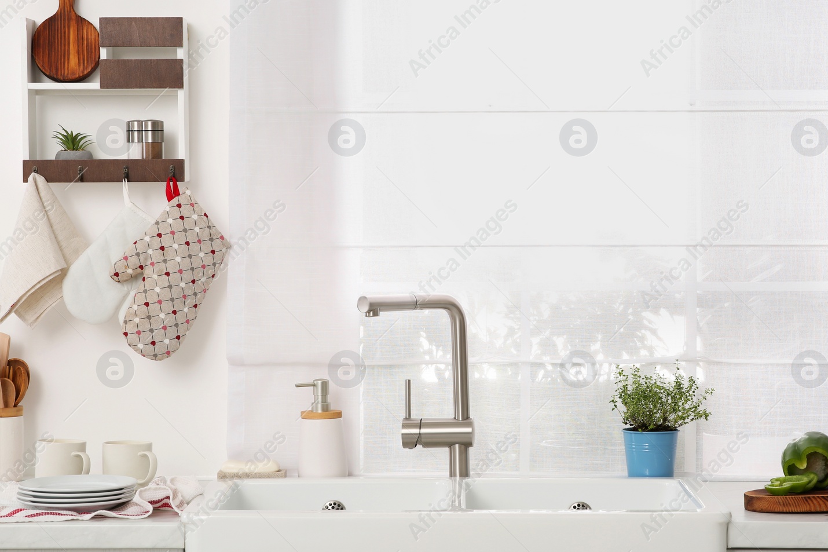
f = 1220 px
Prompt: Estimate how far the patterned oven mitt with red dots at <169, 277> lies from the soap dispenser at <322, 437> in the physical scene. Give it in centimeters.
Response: Around 39.7cm, point to point.

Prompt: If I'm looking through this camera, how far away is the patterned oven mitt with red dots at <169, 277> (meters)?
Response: Close to 2.199m.

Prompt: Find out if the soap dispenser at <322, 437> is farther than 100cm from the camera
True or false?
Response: true

